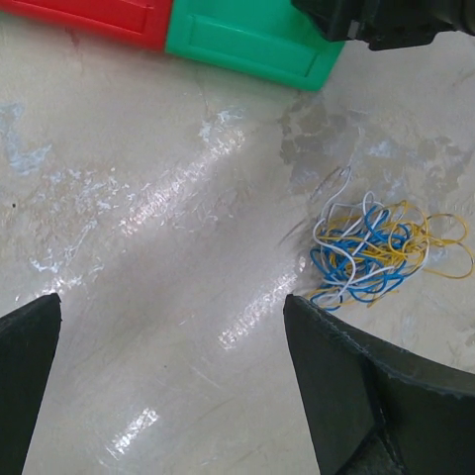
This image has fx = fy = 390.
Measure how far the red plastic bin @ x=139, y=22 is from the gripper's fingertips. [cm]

about 20 cm

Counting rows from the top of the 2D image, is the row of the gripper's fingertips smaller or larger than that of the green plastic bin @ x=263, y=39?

larger

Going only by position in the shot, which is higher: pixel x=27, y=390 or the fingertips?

the fingertips

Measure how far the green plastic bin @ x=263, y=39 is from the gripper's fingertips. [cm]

about 21 cm

